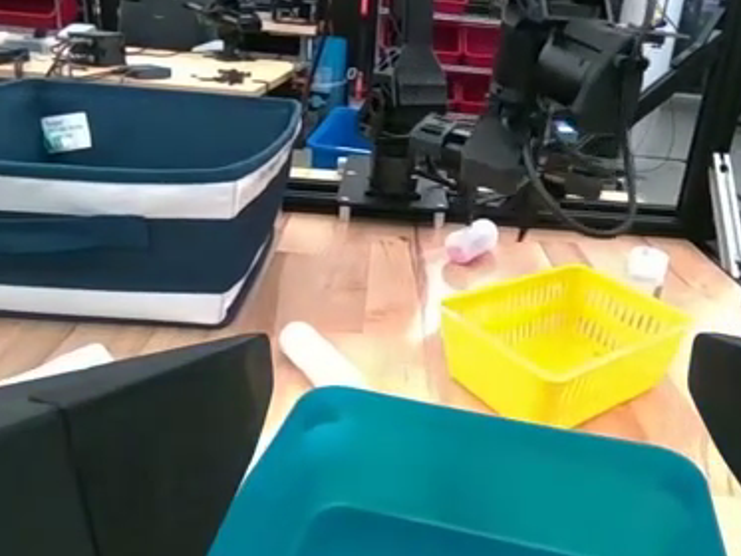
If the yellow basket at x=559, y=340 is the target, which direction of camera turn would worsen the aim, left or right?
Left.
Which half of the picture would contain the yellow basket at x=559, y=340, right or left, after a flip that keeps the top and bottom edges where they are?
Left.
